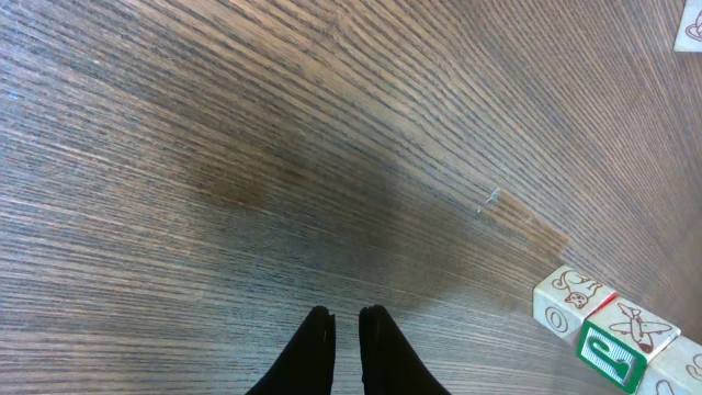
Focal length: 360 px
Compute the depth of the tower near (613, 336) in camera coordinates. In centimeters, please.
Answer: Somewhere near 17.5 cm.
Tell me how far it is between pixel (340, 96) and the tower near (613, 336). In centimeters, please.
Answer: It comes to 18.0 cm.
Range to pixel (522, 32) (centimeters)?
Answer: Somewhere near 13.5 cm.
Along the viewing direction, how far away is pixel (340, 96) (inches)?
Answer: Looks like 4.3 in.
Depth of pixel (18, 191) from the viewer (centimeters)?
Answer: About 8.0 cm from the camera.
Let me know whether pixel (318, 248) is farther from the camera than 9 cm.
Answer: yes
